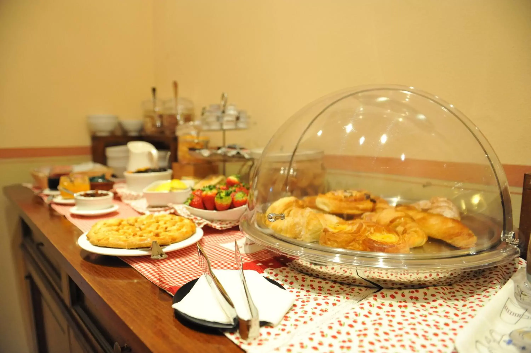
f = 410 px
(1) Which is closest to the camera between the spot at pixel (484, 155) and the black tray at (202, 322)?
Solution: the black tray at (202, 322)
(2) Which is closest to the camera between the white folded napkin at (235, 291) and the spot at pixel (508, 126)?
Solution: the white folded napkin at (235, 291)
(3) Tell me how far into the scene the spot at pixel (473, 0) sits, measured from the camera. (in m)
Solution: 0.878 m
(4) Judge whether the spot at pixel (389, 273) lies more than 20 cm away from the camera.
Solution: yes
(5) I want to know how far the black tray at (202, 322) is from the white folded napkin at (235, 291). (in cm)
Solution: 7.5 cm
